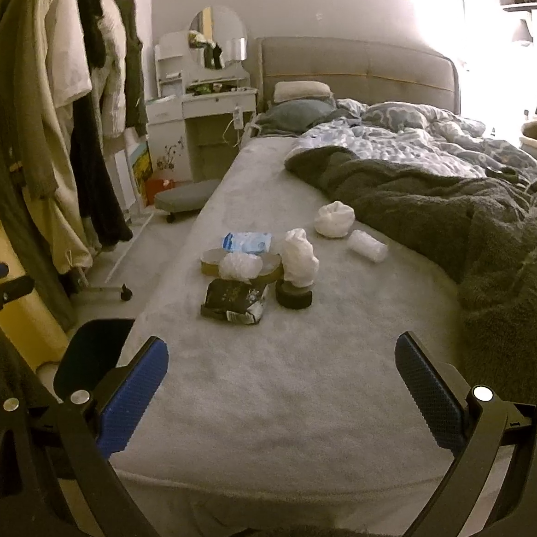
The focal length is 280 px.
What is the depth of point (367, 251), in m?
0.405
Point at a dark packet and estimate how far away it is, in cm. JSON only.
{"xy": [236, 301], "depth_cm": 31.8}
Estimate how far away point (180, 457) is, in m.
0.179
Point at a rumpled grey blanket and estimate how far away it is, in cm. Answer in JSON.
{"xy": [512, 238], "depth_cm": 22.8}
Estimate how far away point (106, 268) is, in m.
1.118
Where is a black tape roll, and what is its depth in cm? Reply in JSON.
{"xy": [294, 296], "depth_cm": 32.6}
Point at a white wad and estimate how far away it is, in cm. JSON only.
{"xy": [334, 218], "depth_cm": 45.5}
